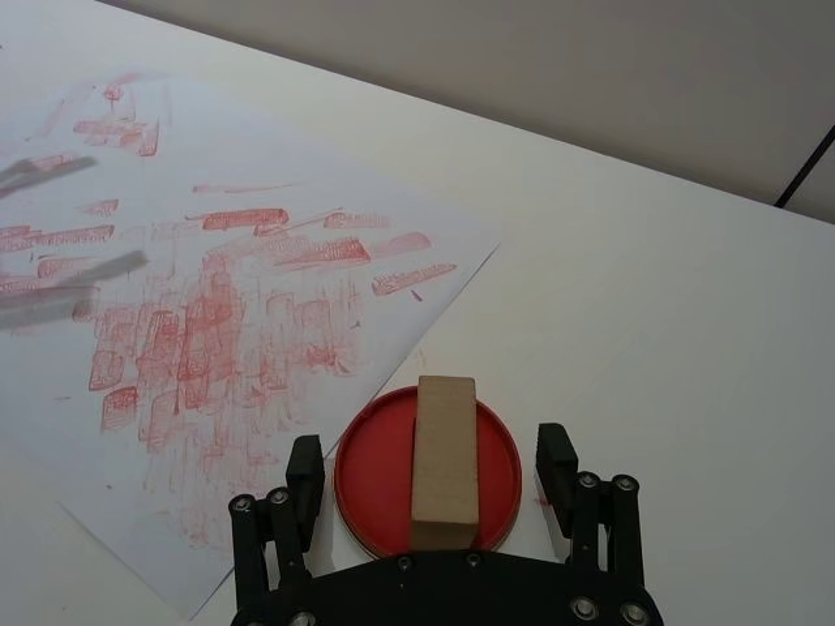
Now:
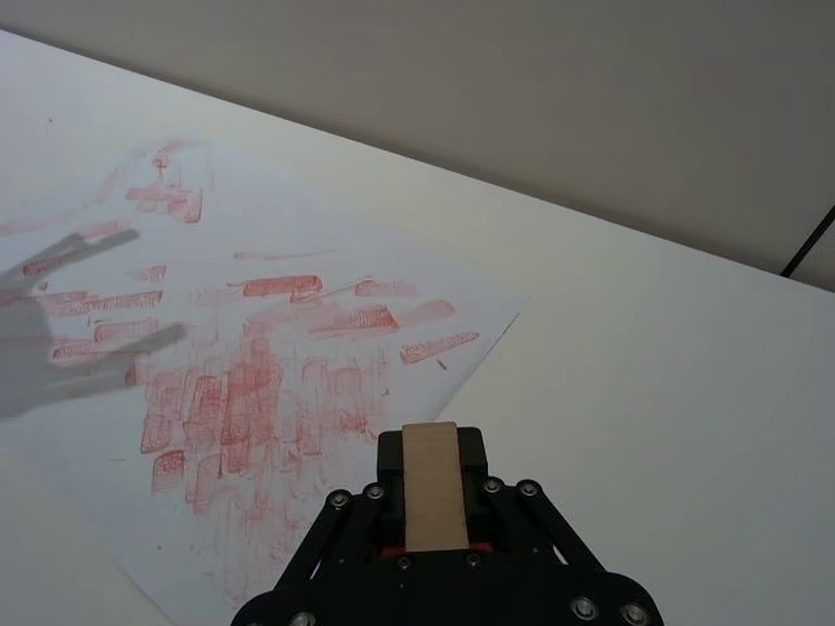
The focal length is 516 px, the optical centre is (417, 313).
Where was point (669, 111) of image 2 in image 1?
[660, 23]
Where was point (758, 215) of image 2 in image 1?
[751, 139]
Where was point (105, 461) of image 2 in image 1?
[49, 399]
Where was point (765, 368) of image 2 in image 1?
[756, 296]
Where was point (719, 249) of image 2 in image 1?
[709, 180]
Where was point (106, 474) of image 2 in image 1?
[50, 412]
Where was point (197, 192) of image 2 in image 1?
[153, 124]
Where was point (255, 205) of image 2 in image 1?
[216, 137]
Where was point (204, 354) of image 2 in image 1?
[159, 288]
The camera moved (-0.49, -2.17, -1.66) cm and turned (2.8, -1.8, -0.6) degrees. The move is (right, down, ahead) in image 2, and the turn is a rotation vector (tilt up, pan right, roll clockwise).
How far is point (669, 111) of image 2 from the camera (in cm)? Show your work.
In image 1: (660, 23)
Lens distortion: small
With the camera's turn undone = (660, 23) rotated by (-2.8, 1.8, 0.6) degrees = (676, 54)
Shift in y = 54 - 111 = -57 px
Pixels from centre = 54 - 313 = -259 px
Depth = (focal length * move down - pixels from centre * move ahead) / shift = (516 * (-2.17) - (-259) * (-1.66)) / (-57) = (-1119.72 - 429.94) / (-57) = -1549.66 / (-57) = 27.2 cm
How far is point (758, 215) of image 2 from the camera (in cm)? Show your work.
In image 1: (751, 139)
Lens distortion: small
With the camera's turn undone = (751, 139) rotated by (-2.8, 1.8, 0.6) degrees = (771, 167)
Shift in y = 167 - 215 = -48 px
Pixels from centre = 167 - 313 = -146 px
Depth = (focal length * move down - pixels from centre * move ahead) / shift = (516 * (-2.17) - (-146) * (-1.66)) / (-48) = (-1119.72 - 242.36) / (-48) = -1362.08 / (-48) = 28.4 cm
